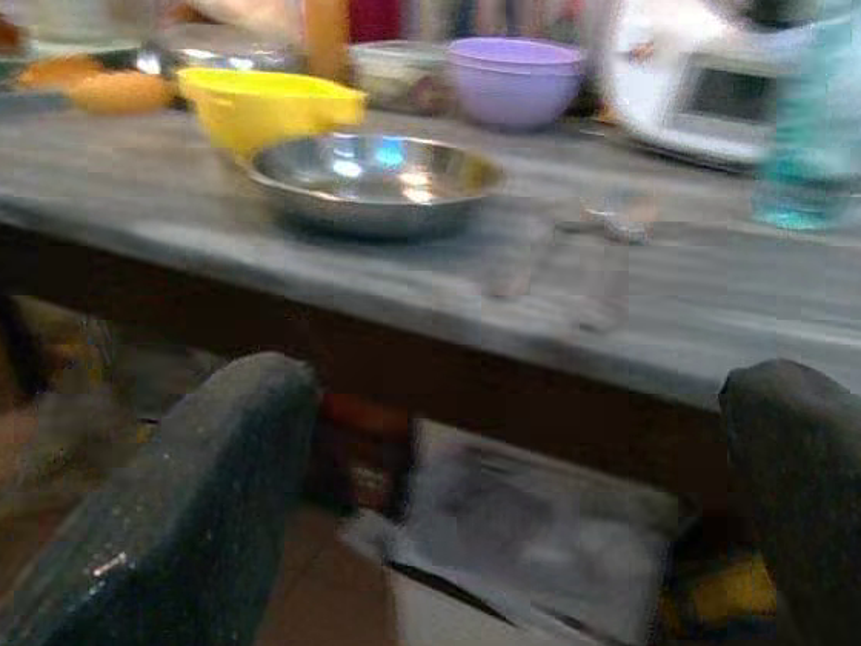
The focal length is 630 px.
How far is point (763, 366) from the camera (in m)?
0.10
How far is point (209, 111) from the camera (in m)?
0.43
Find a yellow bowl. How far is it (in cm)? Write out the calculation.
Pixel: (246, 111)
Endpoints: (195, 111), (359, 120)
Span in pixels = √((359 − 195)² + (120 − 111)²) = 164 px
Physical span ≈ 11.7 cm
Distance from the camera = focal length × physical span ÷ span in pixels = 630 × 11.7 ÷ 164 = 44.9 cm
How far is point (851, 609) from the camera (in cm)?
6.9
